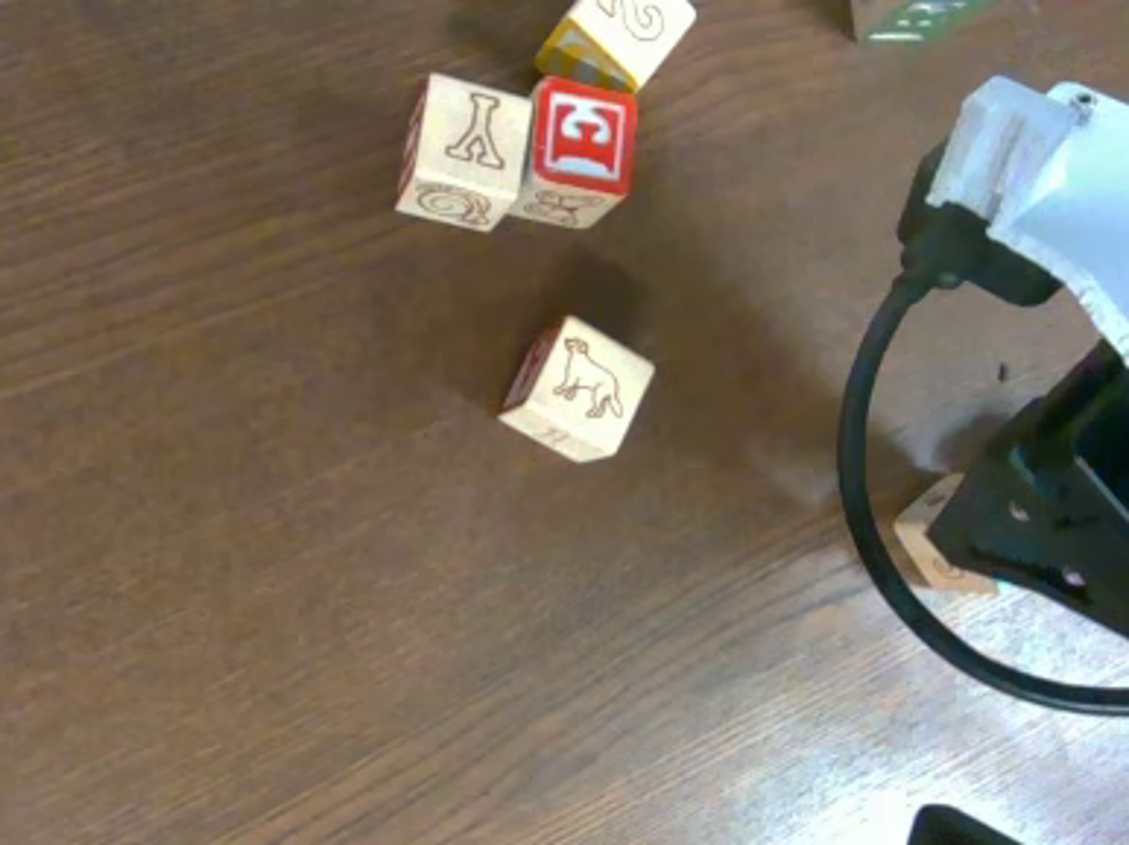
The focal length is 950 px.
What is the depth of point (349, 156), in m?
0.285
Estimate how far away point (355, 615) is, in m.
0.283
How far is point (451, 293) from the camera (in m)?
0.292
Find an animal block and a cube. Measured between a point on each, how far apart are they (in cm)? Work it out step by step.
Animal block: at (609, 45), depth ≈ 27.2 cm
Cube: at (469, 144), depth ≈ 26.2 cm
Difference across the image ≈ 5.3 cm
Depth difference = 27.2 - 26.2 = 1.0 cm
Total distance = sqrt(difference across the image^2 + depth difference^2) = sqrt(5.3^2 + 1.0^2) = 5.4 cm
